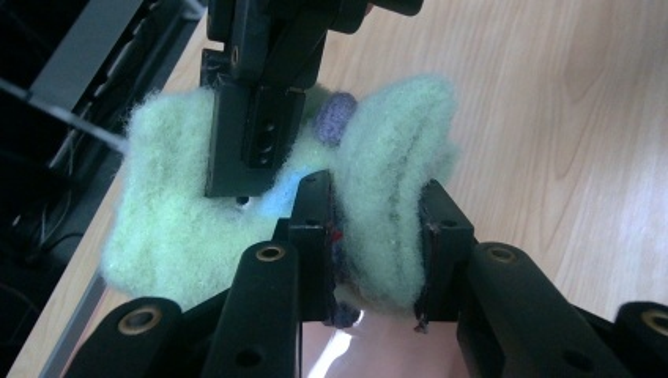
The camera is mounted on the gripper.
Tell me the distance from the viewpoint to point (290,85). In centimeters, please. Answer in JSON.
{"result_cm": 9}
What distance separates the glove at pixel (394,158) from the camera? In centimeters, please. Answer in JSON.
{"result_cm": 8}
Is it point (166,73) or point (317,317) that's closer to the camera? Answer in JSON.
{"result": "point (317,317)"}
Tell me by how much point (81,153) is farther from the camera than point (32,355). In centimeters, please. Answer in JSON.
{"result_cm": 130}
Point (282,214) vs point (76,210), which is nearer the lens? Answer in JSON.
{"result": "point (282,214)"}
